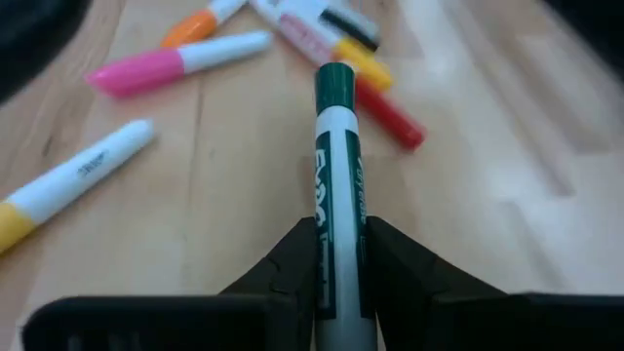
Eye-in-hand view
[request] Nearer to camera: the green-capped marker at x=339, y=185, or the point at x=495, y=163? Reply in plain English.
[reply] The green-capped marker at x=339, y=185, I think.
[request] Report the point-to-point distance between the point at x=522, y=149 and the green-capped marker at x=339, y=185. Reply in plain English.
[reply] Roughly 12.0 centimeters.
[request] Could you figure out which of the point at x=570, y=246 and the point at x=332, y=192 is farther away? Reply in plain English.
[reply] Probably the point at x=570, y=246.
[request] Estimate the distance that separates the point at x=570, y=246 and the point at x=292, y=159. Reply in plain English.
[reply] That's roughly 12.7 centimeters.
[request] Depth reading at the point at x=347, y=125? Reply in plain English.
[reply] I'd say 11.6 centimeters.
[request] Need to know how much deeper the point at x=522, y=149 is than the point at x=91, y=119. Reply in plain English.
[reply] Looks like 3.4 centimeters.
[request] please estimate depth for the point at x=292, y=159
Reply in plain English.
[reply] I'd estimate 13.7 centimeters.
